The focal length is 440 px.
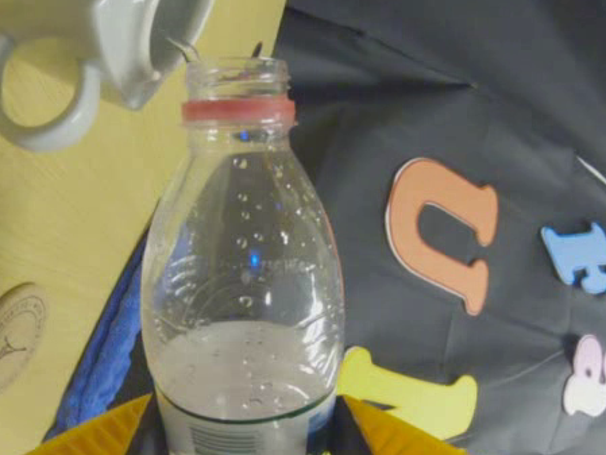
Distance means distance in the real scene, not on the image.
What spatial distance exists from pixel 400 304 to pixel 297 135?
0.43m

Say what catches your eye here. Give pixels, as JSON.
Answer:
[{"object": "water bottle", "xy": [243, 309]}, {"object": "coaster", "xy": [3, 343]}]

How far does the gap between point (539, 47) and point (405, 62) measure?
0.39m

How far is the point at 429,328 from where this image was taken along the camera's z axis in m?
0.79

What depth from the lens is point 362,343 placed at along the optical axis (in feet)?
2.34

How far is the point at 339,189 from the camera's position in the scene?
0.83m

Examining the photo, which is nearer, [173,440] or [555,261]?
[173,440]

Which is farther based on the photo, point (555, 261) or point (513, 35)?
point (555, 261)

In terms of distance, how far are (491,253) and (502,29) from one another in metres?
0.62

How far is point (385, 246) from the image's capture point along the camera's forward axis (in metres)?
0.82

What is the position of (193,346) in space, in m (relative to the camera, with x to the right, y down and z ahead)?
(-0.027, 0.034, 0.102)

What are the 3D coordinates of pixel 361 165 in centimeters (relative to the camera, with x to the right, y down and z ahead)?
(12.1, -14.3, 87.7)

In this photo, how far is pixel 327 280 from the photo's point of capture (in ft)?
0.37

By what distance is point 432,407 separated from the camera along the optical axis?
2.334 feet

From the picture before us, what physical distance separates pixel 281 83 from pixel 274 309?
0.07 metres

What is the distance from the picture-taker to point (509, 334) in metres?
0.87

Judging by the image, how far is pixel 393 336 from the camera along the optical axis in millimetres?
744
